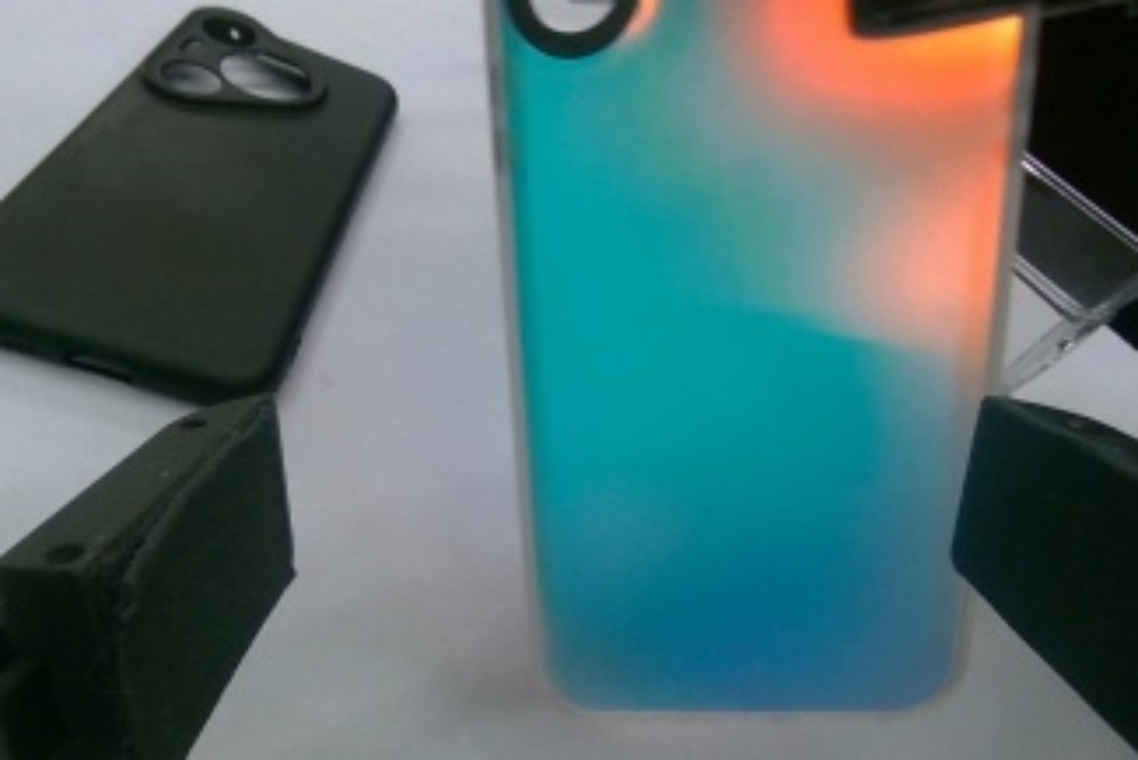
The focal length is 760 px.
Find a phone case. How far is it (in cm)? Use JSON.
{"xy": [138, 271], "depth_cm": 18.6}
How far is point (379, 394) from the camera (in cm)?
20.1
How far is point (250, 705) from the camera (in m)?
0.143
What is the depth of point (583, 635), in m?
0.139
